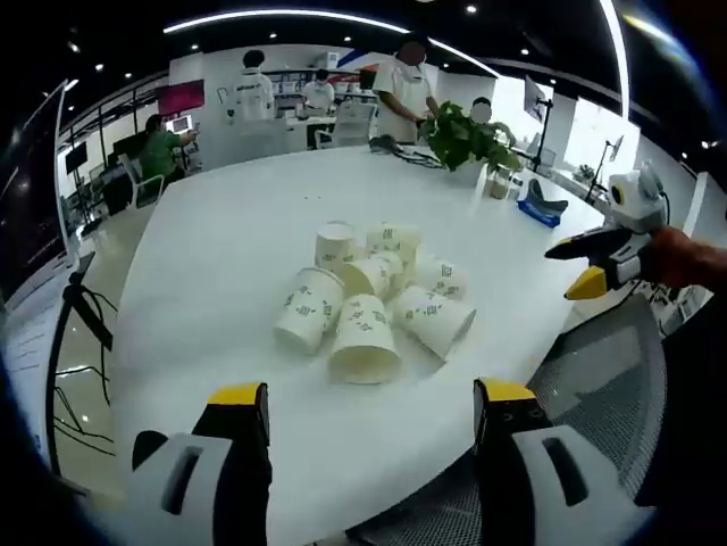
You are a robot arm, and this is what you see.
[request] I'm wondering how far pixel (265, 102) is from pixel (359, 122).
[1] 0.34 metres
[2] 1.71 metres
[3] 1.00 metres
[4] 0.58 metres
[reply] [3]
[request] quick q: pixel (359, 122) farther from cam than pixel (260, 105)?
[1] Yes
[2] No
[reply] [1]
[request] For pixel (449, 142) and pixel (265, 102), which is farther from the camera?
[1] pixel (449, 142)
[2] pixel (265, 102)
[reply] [2]
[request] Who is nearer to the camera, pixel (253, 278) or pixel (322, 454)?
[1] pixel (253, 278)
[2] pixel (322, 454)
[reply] [2]
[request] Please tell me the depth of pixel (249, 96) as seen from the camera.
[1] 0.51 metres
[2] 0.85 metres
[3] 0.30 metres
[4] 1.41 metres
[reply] [4]
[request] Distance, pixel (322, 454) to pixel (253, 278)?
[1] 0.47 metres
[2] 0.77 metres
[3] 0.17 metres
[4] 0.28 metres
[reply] [4]
